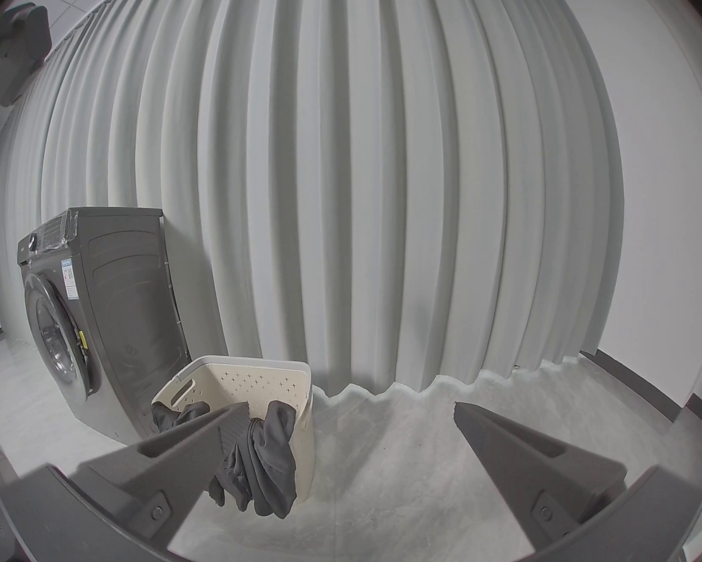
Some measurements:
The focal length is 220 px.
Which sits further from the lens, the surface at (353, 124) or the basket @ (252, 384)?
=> The surface at (353, 124)
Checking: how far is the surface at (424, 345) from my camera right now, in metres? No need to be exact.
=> About 0.85 metres
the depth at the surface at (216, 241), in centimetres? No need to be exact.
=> About 72 centimetres
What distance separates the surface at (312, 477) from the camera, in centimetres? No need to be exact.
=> About 52 centimetres
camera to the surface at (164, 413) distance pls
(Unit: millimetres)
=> About 346 millimetres
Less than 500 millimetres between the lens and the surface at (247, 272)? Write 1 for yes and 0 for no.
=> 0
